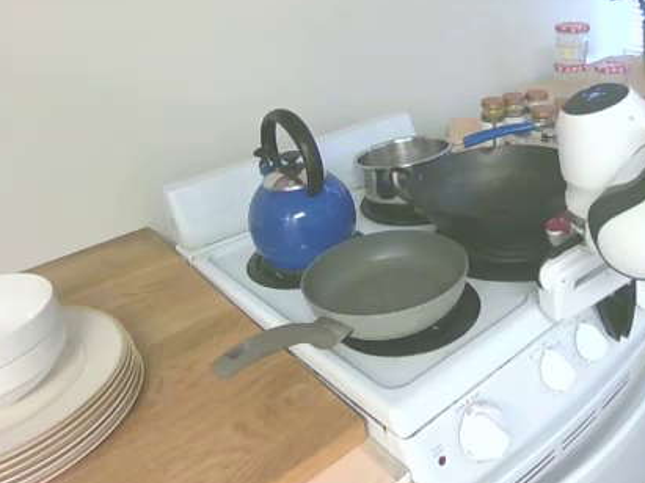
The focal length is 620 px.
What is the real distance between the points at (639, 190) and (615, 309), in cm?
29.7
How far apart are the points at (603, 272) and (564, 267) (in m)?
0.060
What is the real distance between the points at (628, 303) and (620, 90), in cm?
29.5
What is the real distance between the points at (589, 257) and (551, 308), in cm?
7.2
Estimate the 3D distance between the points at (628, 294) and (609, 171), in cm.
21.4
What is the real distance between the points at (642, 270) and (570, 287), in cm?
16.4
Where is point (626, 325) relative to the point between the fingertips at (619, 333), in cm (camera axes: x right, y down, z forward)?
0.4, -1.5, -1.9
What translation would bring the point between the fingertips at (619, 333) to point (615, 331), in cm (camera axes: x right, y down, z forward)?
-1.1, -0.8, -2.2
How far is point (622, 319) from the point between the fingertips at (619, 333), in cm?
3.8
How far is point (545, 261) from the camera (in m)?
0.681
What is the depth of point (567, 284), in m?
0.688
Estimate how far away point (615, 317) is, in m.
0.764
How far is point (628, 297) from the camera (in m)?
0.760
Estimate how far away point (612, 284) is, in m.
0.725
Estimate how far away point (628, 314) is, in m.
0.773
